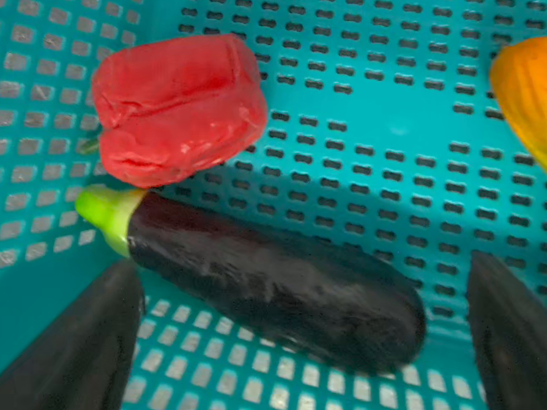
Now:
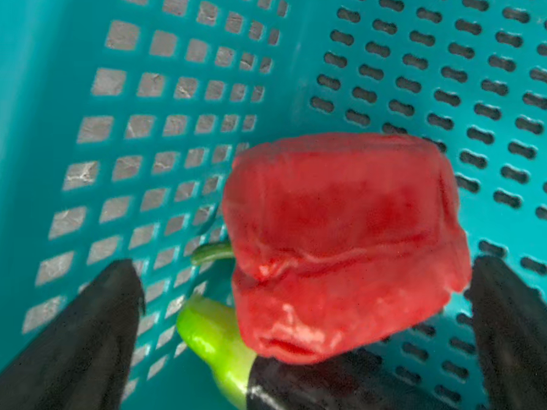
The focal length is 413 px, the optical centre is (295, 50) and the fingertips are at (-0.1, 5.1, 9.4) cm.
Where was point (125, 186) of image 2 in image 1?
[10, 102]
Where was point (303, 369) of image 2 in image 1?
[155, 204]
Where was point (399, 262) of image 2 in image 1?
[207, 102]
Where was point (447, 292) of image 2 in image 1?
[245, 120]
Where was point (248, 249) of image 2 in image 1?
[104, 106]
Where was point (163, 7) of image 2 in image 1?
out of view
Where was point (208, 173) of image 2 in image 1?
[83, 111]
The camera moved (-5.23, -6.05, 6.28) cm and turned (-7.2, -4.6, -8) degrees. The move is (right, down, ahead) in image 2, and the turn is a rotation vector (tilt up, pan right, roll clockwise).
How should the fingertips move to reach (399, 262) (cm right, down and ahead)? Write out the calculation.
Match in image 1: (207, 102)
Lens distortion: small
With the camera's turn undone = (207, 102) rotated by (7.2, 4.6, 8) degrees = (239, 39)
Parallax in y = 39 - 262 = -223 px
Pixels from centre = 39 - 50 = -11 px
Depth = (focal length * move down - pixels from centre * move ahead) / parallax = (413 * (-6.05) - (-11) * 6.28) / (-223) = (-2498.65 - (-69.08)) / (-223) = -2429.57 / (-223) = 10.9 cm
Right of the camera: about 2.8 cm
Down from the camera: about 5.2 cm
From the fingertips = (right, down, depth) - fingertips = (2.8, 5.2, 10.9) - (-0.1, 5.1, 9.4) = (2.9, 0.1, 1.5) cm
Between the fingers? maybe
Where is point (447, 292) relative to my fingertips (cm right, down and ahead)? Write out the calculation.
Match in image 1: (245, 120)
Lens distortion: small
With the camera's turn undone = (245, 120) rotated by (7.2, 4.6, 8) degrees = (273, 62)
Parallax in y = 62 - 292 = -230 px
Pixels from centre = 62 - 50 = 12 px
Depth = (focal length * move down - pixels from centre * move ahead) / parallax = (413 * (-6.05) - 12 * 6.28) / (-230) = (-2498.65 - 75.36) / (-230) = -2574.01 / (-230) = 11.2 cm
Right of the camera: about 4.1 cm
Down from the camera: about 6.1 cm
From the fingertips = (right, down, depth) - fingertips = (4.1, 6.1, 11.2) - (-0.1, 5.1, 9.4) = (4.2, 1.0, 1.8) cm
Between the fingers? maybe
